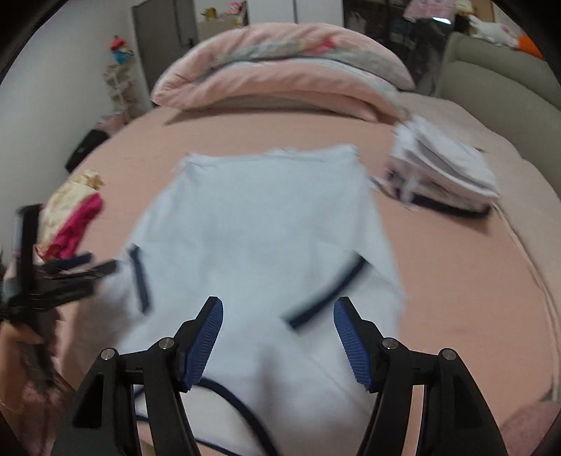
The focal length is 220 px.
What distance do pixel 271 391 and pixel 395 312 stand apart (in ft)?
0.443

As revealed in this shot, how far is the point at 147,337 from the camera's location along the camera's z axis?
17.5cm

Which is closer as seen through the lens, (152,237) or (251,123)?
(152,237)

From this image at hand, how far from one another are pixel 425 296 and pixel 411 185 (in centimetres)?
17.2

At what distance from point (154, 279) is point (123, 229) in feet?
0.541

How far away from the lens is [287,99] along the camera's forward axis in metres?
0.599

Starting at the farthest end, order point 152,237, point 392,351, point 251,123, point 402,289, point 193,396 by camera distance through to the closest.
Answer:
point 251,123 → point 152,237 → point 402,289 → point 193,396 → point 392,351

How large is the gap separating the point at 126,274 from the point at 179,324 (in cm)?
11.6

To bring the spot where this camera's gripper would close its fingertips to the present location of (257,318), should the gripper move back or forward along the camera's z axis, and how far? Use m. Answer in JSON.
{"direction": "forward", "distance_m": 0.060}

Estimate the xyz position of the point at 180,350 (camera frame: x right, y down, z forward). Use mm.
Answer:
(-38, 42, 68)

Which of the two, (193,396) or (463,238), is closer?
(193,396)

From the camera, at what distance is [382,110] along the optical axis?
1.702ft

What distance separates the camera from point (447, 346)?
15.1 centimetres

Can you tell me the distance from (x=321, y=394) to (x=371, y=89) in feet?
2.270

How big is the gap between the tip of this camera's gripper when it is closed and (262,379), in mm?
83

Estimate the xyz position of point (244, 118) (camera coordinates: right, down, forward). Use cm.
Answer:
(-11.1, -39.2, 59.9)

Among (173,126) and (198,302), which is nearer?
(198,302)

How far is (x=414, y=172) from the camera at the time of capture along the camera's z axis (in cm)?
26.1

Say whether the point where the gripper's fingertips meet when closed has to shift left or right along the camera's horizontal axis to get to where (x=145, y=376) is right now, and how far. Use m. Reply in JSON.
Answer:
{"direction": "left", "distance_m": 0.045}

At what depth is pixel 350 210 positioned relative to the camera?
0.277 meters

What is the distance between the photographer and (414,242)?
0.244 meters

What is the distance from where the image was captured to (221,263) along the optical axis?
9.33 inches

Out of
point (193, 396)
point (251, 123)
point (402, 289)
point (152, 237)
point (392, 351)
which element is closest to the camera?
point (392, 351)

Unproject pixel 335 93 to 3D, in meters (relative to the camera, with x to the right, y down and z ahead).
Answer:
(0.166, -0.438, 0.511)

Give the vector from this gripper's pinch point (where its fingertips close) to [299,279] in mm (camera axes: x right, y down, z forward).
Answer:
(19, 2, 83)

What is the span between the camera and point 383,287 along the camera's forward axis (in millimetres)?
198

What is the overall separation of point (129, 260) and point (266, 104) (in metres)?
0.660
